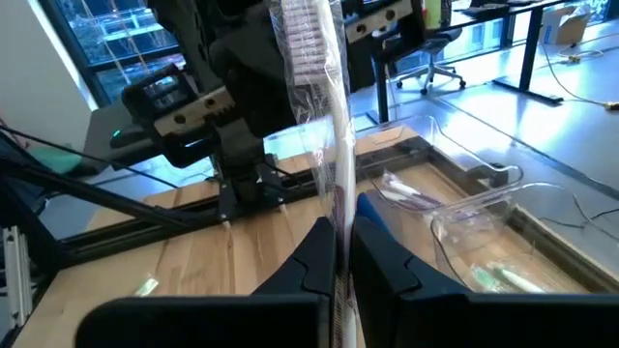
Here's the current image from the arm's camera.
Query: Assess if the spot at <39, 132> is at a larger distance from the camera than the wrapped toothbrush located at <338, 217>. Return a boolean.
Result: True
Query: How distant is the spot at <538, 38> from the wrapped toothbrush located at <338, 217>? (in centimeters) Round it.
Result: About 348 cm, straight-line.
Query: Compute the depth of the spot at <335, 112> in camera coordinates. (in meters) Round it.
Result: 0.10 m or so.
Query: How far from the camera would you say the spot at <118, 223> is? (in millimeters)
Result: 603 mm or so.
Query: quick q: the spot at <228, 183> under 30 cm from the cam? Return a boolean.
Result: False
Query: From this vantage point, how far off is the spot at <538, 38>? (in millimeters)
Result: Estimated at 2723 mm.
